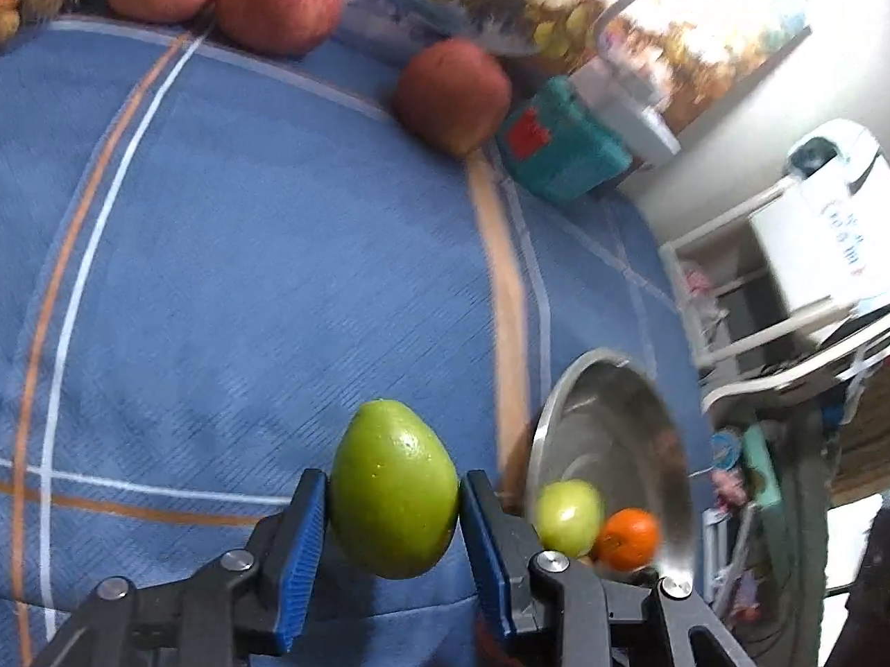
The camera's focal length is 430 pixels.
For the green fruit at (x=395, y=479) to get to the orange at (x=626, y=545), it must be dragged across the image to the right.
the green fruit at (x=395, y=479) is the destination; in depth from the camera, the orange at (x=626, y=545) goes closer
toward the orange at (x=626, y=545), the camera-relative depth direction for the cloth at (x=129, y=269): farther
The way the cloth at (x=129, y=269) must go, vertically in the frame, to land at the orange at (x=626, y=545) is down.
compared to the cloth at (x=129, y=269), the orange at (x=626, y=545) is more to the right in this shot.
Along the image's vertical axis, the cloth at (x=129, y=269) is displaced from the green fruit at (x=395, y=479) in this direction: up.
